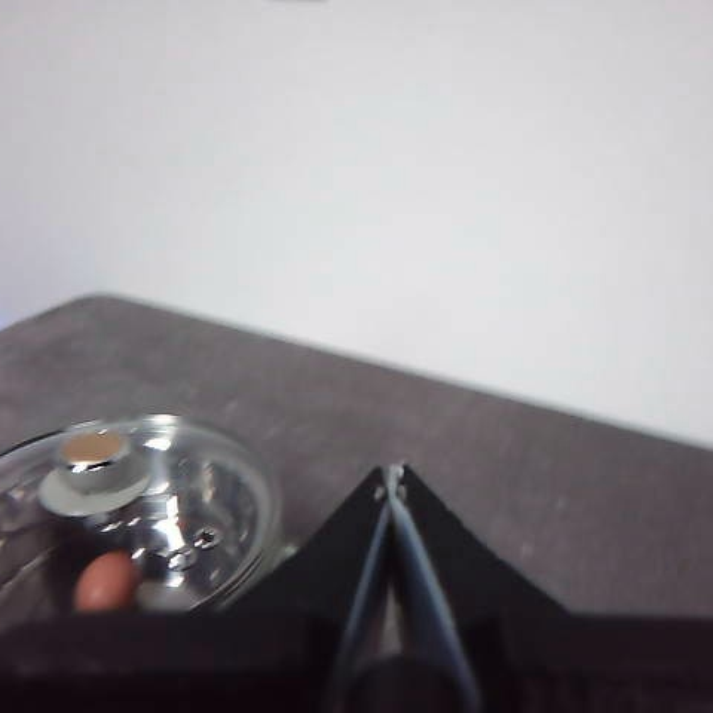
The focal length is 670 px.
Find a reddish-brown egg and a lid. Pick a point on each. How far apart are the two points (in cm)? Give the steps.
Reddish-brown egg: pixel (103, 583), depth ≈ 47.0 cm
Lid: pixel (187, 514), depth ≈ 54.9 cm
Offset across the image ≈ 4.5 cm
Depth offset = 54.9 − 47.0 = 7.9 cm
Straight-line distance = √(offset across the image² + depth offset²) = √(4.5² + 7.9²) = 9.1 cm
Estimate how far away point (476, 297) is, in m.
0.863
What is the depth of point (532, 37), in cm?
70.6
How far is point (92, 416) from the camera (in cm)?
80.6
